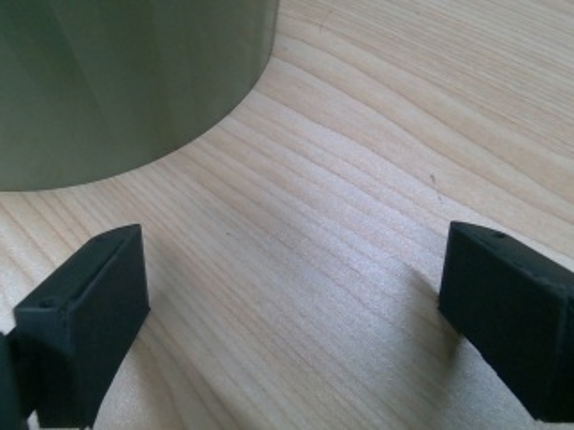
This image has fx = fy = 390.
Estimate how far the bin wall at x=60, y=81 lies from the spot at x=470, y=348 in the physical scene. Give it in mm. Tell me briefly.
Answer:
Estimated: 110 millimeters.
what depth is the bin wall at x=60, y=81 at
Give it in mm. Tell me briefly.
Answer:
About 72 millimeters.
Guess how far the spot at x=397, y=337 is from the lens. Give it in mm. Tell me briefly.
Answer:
About 100 millimeters.
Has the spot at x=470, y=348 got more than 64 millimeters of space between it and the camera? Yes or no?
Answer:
Yes
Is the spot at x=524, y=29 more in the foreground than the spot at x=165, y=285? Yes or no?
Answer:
No
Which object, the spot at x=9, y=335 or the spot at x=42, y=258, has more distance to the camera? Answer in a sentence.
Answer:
It's the spot at x=42, y=258.
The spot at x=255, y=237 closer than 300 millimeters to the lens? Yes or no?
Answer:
Yes
